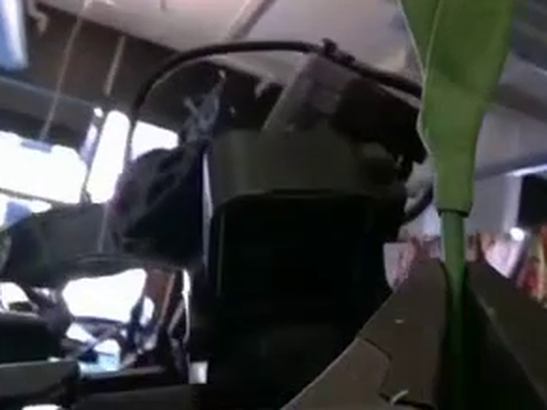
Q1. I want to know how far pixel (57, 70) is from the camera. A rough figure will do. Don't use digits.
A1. Four hundred fifty-two centimetres

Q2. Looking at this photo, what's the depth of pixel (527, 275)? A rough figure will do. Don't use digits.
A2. Two hundred fifty-seven centimetres

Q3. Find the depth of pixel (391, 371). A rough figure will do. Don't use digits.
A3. Six centimetres

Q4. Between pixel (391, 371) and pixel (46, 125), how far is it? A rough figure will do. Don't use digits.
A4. Four hundred sixty-five centimetres

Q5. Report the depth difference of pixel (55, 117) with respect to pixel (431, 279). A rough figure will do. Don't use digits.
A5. Four hundred thirty-seven centimetres

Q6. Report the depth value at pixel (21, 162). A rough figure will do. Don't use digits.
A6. Four hundred thirty-three centimetres

